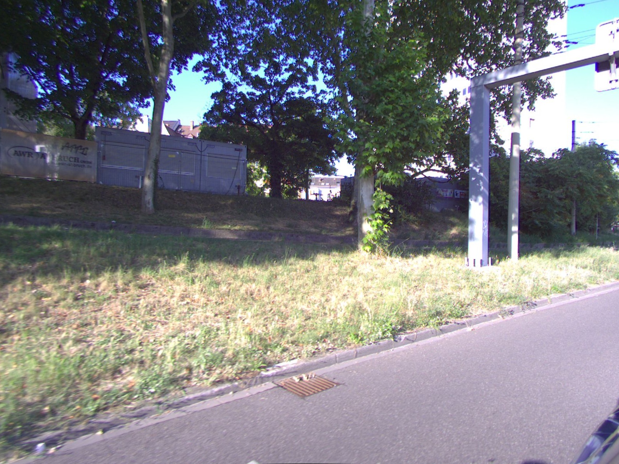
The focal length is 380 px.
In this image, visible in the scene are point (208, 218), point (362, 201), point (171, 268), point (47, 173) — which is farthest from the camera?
point (47, 173)

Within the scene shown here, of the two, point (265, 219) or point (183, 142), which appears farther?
point (183, 142)

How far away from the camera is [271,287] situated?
295 inches

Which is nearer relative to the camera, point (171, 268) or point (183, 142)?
point (171, 268)

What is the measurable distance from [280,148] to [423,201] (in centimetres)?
987

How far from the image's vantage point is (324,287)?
25.6 feet

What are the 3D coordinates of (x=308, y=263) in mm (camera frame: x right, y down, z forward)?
(-15, 741, 9527)

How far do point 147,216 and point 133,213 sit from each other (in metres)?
0.66

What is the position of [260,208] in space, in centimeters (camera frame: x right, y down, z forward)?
(-245, -110, 1895)

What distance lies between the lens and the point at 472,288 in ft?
25.2

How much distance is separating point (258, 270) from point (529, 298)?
5459 millimetres

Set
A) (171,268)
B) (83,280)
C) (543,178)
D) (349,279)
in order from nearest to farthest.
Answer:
(83,280) → (171,268) → (349,279) → (543,178)

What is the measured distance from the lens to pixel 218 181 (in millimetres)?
20447

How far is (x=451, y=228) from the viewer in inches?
965

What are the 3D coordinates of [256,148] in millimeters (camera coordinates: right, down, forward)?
(-3402, -5129, 24438)

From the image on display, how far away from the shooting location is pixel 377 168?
10.5 meters

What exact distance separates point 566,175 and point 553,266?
20214mm

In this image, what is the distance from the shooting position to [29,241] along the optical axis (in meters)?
7.68

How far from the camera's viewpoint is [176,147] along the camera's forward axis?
19.5m

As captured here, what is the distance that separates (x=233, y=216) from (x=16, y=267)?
10958mm

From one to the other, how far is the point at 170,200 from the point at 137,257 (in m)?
9.56

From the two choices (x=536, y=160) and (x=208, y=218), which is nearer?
(x=208, y=218)

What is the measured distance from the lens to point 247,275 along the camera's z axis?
7.91m
